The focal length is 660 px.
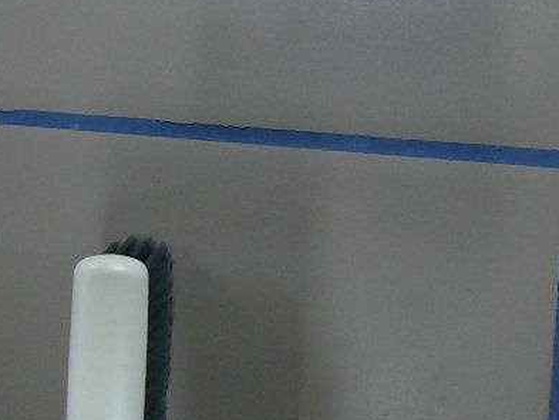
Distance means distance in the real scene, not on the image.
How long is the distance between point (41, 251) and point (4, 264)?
2.4 centimetres

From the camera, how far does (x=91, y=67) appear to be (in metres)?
0.392

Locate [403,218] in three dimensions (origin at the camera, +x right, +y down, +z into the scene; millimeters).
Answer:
(70, 5, 375)

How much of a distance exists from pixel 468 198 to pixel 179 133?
171 mm

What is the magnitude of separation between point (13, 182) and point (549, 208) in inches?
12.35

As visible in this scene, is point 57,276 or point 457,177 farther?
point 57,276

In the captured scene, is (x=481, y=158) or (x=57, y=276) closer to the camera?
(x=481, y=158)

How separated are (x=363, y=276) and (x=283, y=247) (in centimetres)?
4.9

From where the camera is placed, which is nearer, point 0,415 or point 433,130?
point 433,130

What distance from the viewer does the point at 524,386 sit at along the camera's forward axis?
0.371 m

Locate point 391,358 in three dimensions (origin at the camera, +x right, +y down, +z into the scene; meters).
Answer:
(0.064, 0.083, 0.378)

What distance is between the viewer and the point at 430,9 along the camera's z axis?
1.210ft

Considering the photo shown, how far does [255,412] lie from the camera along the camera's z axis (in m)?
0.388

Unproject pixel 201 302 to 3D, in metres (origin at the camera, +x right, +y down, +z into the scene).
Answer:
(-0.046, 0.054, 0.389)

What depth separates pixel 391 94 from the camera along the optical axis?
0.373 meters

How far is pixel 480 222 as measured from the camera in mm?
370

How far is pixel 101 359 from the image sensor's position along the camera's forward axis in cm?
33.8

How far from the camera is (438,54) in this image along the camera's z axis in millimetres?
369

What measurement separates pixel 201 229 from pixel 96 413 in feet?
0.368

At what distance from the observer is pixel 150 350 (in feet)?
1.272

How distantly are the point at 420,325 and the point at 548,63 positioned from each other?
16.4cm
